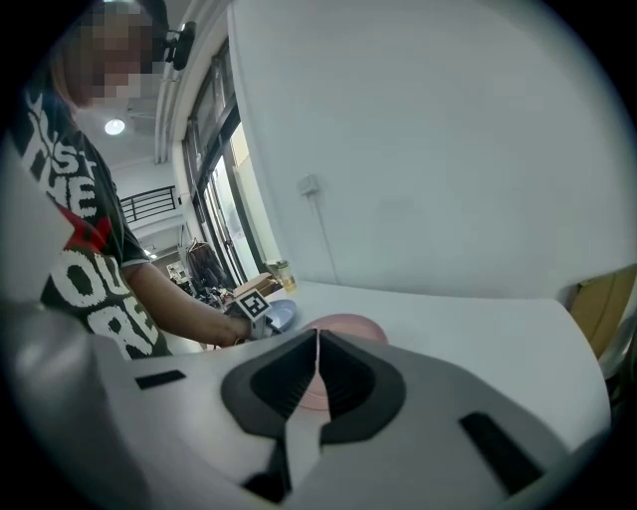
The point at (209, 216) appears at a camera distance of 2573 mm.
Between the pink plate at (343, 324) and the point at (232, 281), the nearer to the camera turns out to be the pink plate at (343, 324).
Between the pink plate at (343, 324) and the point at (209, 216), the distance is 3304 mm.
